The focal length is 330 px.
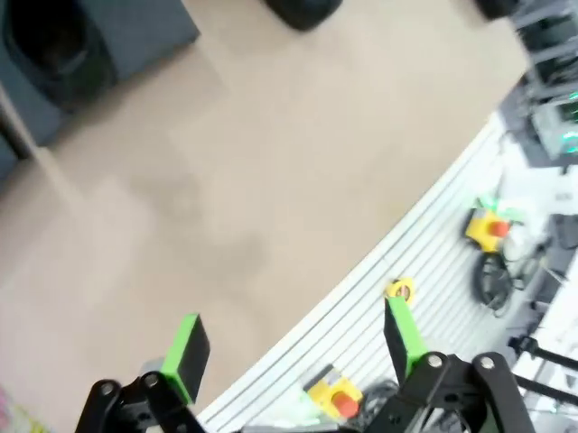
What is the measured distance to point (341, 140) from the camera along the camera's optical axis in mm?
432

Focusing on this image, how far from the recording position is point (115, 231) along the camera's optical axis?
0.344m

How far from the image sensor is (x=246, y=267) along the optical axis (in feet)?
1.306

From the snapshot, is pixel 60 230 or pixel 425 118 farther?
pixel 425 118

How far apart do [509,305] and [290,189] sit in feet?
2.596

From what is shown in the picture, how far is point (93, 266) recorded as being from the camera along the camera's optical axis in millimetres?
335

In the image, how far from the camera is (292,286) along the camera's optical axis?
420 millimetres

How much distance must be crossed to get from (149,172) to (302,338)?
397 millimetres

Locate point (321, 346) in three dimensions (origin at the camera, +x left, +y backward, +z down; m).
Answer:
(-0.056, -0.592, 0.237)

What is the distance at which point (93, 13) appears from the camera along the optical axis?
242mm

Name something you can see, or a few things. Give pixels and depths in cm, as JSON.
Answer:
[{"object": "stand", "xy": [136, 27], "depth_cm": 26.9}]

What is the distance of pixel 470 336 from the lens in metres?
0.743

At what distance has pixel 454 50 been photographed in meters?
0.499

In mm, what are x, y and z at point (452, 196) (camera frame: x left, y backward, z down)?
(-362, -683, -58)

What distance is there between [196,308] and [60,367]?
0.680 ft

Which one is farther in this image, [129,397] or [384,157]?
[384,157]

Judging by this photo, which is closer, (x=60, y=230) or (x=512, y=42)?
(x=60, y=230)

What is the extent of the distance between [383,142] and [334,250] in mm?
172
